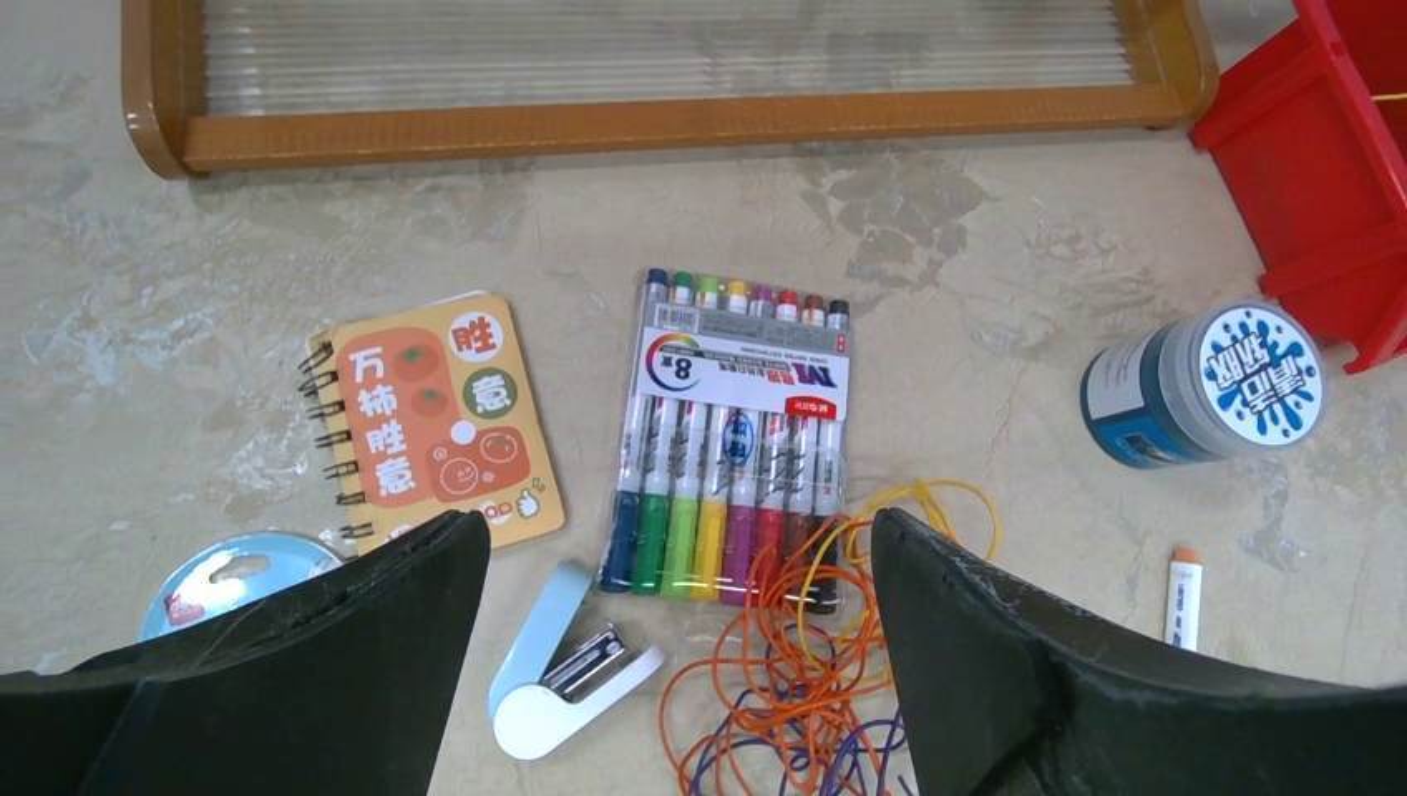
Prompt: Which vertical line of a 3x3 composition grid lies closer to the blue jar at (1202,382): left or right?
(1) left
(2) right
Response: (2) right

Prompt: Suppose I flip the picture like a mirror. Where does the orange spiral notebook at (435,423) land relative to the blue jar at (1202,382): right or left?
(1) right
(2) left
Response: (1) right

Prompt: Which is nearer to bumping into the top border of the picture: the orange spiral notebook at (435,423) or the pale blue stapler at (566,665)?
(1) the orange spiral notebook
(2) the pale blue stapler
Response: (1) the orange spiral notebook

